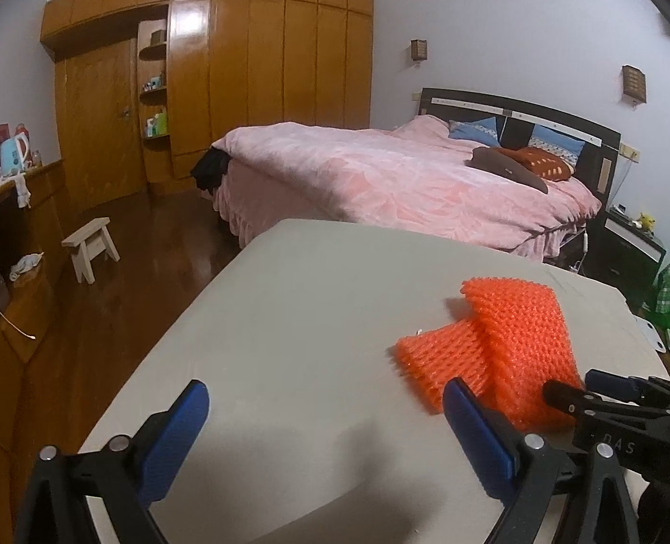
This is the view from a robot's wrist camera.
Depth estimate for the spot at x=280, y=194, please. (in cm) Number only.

82

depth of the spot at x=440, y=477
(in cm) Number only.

12

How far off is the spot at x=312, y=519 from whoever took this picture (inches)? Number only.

4

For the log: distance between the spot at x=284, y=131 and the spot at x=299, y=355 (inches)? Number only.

55

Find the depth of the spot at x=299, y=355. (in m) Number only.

0.20

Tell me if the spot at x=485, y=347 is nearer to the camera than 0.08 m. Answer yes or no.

no

